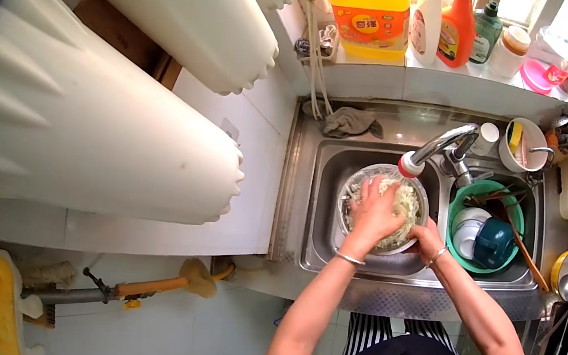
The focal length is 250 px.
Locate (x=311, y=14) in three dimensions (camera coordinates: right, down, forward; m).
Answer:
(0.037, -0.312, 0.411)

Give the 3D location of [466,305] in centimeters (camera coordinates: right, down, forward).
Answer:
(30.6, 22.1, 30.9)

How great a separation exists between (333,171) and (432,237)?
0.364m

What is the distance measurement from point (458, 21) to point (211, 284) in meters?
0.718

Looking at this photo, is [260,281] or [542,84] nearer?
[542,84]

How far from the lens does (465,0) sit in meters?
0.273

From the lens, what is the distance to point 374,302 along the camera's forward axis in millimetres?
541

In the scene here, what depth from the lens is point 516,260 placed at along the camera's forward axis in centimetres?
47.9

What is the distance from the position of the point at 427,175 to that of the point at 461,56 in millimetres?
353

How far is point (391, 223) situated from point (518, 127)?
0.439 m

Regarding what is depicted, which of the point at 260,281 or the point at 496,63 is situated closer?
the point at 496,63

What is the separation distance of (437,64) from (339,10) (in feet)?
0.810

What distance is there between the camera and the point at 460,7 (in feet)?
0.945

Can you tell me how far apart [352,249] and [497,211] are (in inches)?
21.70

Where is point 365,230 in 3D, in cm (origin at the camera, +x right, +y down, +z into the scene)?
(13.5, 8.9, 40.3)

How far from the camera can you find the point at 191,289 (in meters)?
0.449

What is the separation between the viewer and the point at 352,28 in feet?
1.406

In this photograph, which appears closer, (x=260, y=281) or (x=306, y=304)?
(x=306, y=304)

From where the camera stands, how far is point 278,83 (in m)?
0.595

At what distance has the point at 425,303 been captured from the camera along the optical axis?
49.2cm

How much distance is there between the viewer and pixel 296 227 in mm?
666
